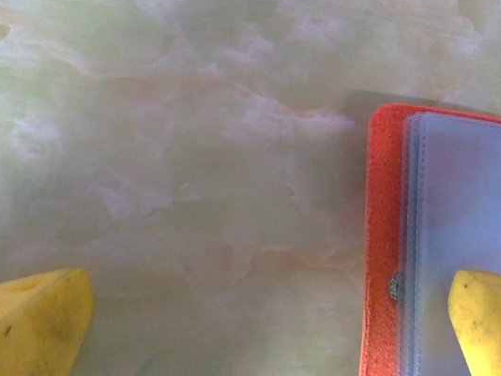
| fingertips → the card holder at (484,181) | 2.7 in |
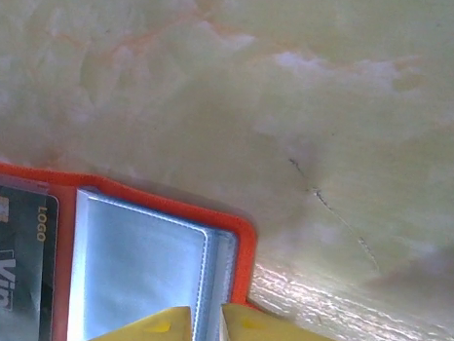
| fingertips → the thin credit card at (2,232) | 4.4 in |
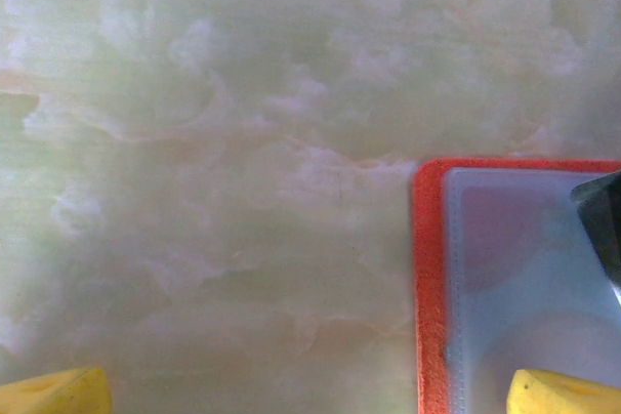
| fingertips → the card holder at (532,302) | 2.5 in |
